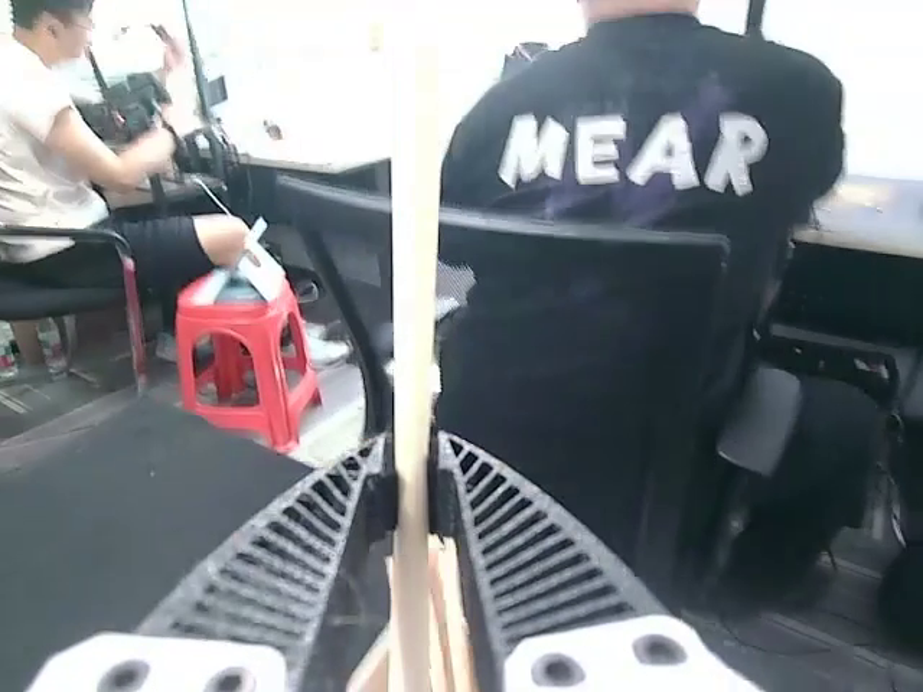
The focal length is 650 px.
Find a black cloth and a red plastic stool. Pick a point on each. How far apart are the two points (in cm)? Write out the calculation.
Black cloth: pixel (665, 72), depth ~ 57.9 cm
Red plastic stool: pixel (251, 325), depth ~ 127.9 cm
Offset in the image plane ~ 61.7 cm
Depth offset = 127.9 - 57.9 = 70.0 cm
Distance = sqrt(offset in the image plane**2 + depth offset**2) = sqrt(61.7**2 + 70.0**2) = 93.3 cm
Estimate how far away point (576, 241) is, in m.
0.533
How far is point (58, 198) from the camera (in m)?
1.347
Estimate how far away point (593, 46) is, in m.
0.605
